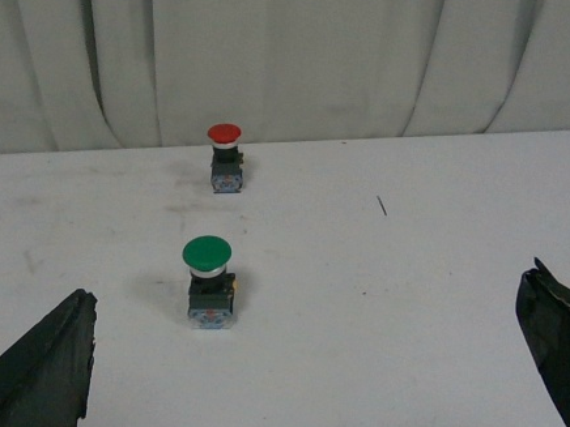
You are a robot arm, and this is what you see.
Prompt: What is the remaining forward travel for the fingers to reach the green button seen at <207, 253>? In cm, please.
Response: 24.1 cm

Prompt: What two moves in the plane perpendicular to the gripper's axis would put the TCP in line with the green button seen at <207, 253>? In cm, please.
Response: left: 3.7 cm, down: 18.4 cm

